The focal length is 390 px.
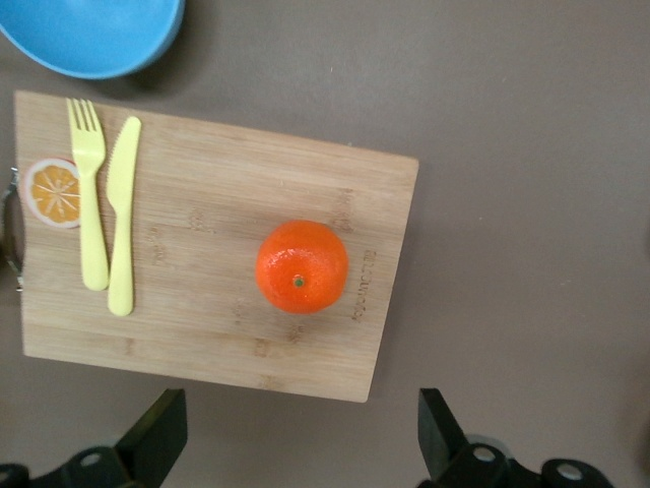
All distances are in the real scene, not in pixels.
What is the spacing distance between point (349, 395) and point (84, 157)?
315 mm

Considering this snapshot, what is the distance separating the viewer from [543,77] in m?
0.324

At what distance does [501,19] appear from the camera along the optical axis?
312 millimetres

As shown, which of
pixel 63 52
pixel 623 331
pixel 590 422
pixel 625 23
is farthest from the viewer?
pixel 590 422

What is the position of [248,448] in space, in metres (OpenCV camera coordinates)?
(-0.083, 0.209, 0.408)

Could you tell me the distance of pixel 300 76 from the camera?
320 millimetres

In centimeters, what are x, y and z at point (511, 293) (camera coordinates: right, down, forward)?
(17.4, 4.3, 37.2)

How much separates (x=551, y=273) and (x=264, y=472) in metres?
0.354

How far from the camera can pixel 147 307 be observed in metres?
0.356

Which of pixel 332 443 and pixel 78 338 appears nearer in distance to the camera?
pixel 78 338

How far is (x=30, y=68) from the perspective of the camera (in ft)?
1.027

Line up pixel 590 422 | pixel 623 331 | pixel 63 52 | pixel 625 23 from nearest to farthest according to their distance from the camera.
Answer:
pixel 63 52, pixel 625 23, pixel 623 331, pixel 590 422

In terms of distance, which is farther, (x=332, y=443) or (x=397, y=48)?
(x=332, y=443)

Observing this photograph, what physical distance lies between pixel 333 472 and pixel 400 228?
274 mm

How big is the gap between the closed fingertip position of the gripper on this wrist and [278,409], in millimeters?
257

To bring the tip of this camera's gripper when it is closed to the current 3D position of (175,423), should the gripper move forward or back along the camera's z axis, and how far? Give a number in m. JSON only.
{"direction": "back", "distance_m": 0.024}

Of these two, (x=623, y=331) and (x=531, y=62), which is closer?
(x=531, y=62)

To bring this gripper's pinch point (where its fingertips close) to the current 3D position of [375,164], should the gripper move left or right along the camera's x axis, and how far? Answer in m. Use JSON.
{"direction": "right", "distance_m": 0.049}

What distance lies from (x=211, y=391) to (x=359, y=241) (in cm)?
21.1

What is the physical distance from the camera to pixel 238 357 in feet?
1.214

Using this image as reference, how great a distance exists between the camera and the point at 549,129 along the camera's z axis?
335mm

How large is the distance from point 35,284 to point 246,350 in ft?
0.642

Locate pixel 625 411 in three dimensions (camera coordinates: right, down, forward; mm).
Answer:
(311, 170, 409)

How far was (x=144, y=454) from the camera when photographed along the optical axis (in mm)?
118

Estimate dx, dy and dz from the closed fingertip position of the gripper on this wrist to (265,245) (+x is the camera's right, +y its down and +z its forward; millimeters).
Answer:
(-38, -64, 140)

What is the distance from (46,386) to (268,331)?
9.10 inches

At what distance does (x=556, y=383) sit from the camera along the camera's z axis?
398 mm
